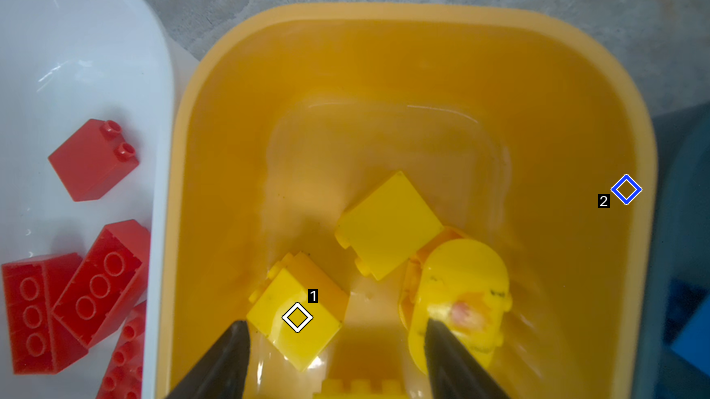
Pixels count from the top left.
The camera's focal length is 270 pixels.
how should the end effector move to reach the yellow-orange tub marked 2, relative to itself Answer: right 9.3 cm; up 4.6 cm; forward 1.4 cm
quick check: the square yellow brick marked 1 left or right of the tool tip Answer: left
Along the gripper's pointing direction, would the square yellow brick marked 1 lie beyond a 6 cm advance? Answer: no
